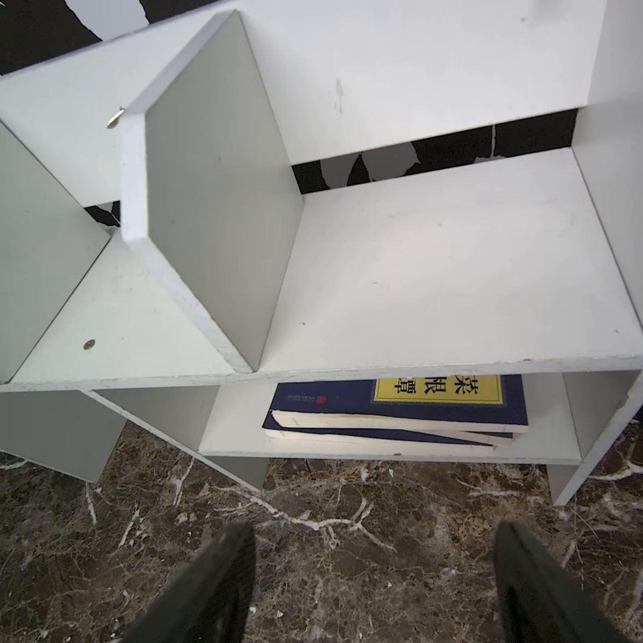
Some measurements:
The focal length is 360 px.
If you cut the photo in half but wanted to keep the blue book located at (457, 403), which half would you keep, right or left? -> right
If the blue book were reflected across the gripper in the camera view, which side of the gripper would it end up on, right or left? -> left
